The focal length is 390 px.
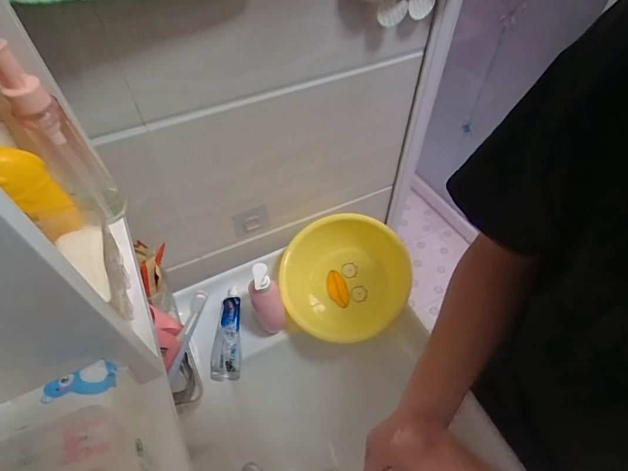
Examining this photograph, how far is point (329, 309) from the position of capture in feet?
2.344

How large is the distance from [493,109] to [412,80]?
921 millimetres

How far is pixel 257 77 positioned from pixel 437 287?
124.8 centimetres

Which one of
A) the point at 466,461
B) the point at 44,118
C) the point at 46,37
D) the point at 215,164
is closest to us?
the point at 44,118

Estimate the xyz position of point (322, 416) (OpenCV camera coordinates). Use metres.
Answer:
(0.017, 0.339, 0.727)

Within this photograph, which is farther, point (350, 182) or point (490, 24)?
point (490, 24)

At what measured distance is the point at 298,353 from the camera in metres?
0.727

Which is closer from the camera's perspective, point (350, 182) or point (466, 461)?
point (466, 461)

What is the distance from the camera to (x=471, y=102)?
1348mm

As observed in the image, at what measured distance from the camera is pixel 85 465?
201 millimetres

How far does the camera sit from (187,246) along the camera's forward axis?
69.0 cm

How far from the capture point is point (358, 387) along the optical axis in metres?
0.744

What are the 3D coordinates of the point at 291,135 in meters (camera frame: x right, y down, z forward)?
(-0.035, -0.155, 0.603)

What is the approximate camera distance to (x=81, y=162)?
360mm

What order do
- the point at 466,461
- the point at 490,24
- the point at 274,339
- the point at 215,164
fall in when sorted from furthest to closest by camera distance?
1. the point at 490,24
2. the point at 274,339
3. the point at 215,164
4. the point at 466,461

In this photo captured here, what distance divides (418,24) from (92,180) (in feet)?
1.518

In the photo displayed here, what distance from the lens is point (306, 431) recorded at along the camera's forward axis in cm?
71.7

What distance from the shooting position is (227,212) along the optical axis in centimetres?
66.9

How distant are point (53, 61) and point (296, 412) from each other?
64.6 cm

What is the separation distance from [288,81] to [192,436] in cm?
53.3

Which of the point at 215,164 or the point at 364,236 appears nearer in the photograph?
the point at 215,164

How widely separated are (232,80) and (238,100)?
0.091ft

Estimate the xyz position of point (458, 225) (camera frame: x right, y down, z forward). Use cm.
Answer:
(65.0, -4.4, 174.8)
